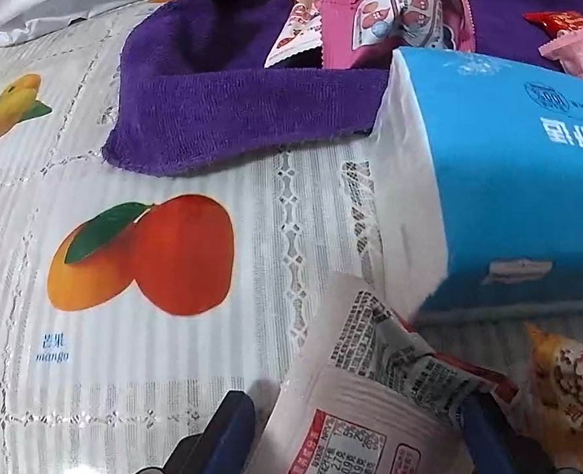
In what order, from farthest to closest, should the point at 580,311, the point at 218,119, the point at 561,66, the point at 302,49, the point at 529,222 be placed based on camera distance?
1. the point at 561,66
2. the point at 302,49
3. the point at 218,119
4. the point at 580,311
5. the point at 529,222

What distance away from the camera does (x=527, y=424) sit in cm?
9.0

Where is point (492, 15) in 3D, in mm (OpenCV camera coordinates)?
(142, -178, 247)

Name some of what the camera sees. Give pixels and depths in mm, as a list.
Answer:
- white packet (366, 431): 95 mm

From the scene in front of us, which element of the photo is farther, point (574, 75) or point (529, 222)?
point (574, 75)

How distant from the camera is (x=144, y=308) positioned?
0.139 metres

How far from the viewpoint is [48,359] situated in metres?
0.129

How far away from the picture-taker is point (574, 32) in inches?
7.63

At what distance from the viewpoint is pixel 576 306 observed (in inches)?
4.23

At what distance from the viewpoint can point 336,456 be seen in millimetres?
93

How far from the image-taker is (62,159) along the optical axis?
181 mm

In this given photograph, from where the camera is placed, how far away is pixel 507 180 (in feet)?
0.295

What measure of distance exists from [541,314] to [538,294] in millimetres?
27

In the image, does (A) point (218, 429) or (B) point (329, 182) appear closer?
(A) point (218, 429)

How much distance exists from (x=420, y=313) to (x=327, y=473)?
0.172 feet

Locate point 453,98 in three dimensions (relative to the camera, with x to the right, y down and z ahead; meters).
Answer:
(0.045, -0.042, 0.105)

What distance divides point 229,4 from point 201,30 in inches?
2.25

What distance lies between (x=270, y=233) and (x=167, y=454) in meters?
0.087
